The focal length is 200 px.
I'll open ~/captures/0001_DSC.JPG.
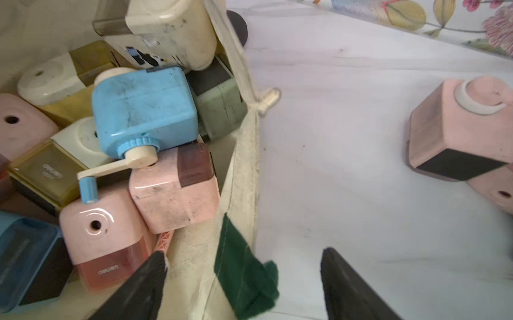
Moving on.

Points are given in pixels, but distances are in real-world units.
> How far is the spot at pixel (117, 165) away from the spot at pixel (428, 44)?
I get 43 cm.
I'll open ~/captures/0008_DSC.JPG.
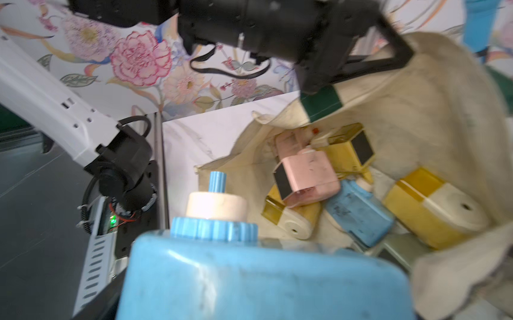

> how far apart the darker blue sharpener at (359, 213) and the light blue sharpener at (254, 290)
~30 cm
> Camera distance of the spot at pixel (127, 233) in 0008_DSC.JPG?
Its depth is about 34 cm.
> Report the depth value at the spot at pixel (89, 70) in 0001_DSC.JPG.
Roughly 17 cm.
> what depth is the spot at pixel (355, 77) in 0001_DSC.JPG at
30 cm from the camera.
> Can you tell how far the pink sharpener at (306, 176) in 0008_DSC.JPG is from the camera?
Maybe 30 cm.
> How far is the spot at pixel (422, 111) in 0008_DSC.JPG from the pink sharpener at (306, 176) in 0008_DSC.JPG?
I get 15 cm.
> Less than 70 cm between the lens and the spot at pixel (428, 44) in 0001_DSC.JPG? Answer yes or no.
Yes.
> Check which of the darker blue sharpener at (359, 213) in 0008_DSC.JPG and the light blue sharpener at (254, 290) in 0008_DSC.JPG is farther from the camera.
Looks like the darker blue sharpener.
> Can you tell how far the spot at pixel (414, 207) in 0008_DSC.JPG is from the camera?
The spot at pixel (414, 207) in 0008_DSC.JPG sits about 28 cm away.
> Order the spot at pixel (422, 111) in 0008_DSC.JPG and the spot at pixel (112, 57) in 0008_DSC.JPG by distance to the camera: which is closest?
The spot at pixel (422, 111) in 0008_DSC.JPG is closer.
